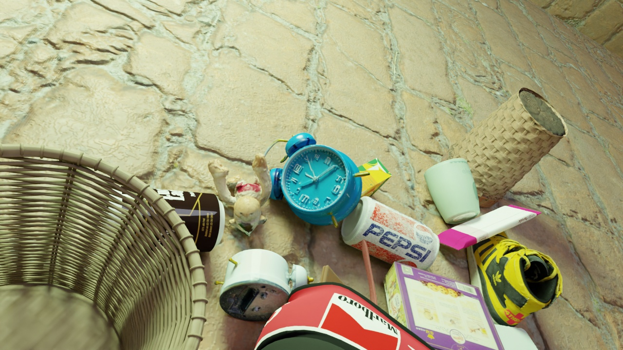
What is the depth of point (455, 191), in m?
0.81
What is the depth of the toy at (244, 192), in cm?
60.7
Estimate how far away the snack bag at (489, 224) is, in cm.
79.4
